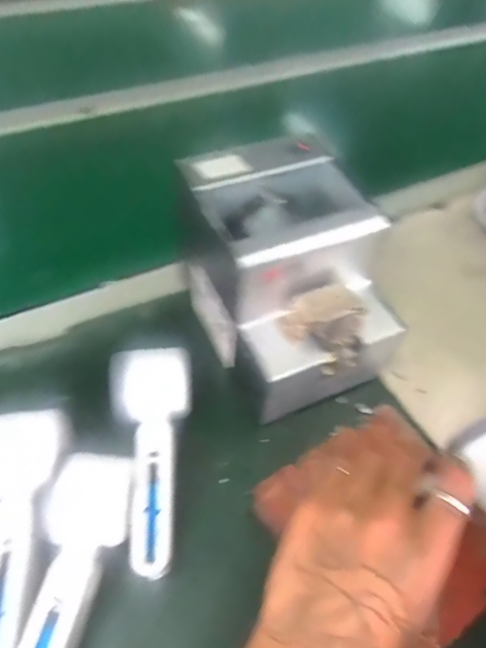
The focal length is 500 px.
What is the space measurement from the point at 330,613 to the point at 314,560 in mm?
26

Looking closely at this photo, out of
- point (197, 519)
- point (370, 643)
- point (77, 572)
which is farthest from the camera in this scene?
point (197, 519)

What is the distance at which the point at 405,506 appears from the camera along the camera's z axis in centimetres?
26.9

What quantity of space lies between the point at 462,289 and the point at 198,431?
32.5 centimetres

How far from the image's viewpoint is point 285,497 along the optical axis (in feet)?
1.13

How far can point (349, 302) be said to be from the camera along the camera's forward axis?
37.6 cm

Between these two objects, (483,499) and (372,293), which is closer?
(483,499)

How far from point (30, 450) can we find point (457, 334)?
15.55 inches

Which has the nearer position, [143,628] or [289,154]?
[143,628]

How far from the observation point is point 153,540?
32.8 cm

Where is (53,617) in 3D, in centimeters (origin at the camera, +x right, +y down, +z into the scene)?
(-11.3, 17.5, 30.0)

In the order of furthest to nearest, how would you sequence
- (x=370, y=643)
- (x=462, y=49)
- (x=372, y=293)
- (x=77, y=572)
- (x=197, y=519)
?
(x=462, y=49)
(x=372, y=293)
(x=197, y=519)
(x=77, y=572)
(x=370, y=643)

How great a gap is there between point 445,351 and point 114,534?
331 mm

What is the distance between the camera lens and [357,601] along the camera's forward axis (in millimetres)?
248

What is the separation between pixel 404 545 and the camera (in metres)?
0.25

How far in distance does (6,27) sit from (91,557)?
132.9cm

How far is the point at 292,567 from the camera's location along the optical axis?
0.27 meters

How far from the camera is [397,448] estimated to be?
36.7 cm

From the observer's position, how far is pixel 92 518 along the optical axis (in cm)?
33.8

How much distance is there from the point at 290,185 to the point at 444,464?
246 mm

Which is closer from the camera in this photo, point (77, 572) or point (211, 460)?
point (77, 572)

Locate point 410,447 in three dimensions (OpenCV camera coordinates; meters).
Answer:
(0.126, 0.093, 0.368)

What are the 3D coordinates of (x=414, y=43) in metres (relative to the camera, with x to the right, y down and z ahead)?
(0.388, -0.634, 1.109)
